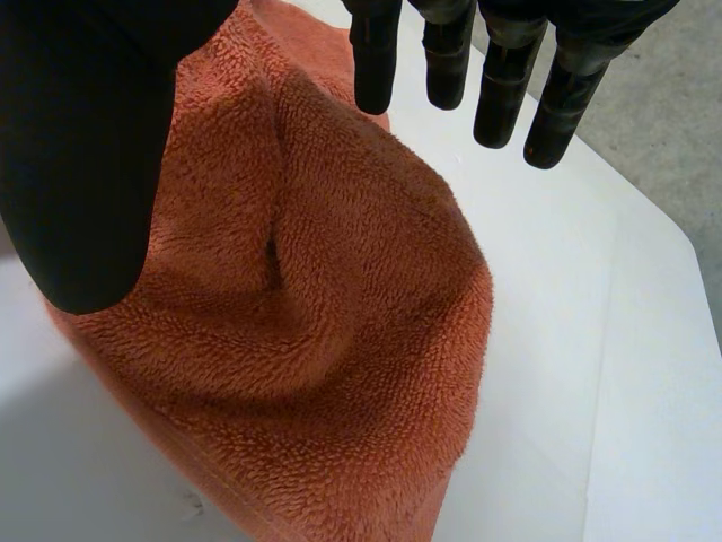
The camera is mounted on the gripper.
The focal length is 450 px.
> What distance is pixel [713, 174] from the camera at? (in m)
0.558 m
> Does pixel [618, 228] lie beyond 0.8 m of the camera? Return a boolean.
False
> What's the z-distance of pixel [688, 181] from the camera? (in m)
0.573 m
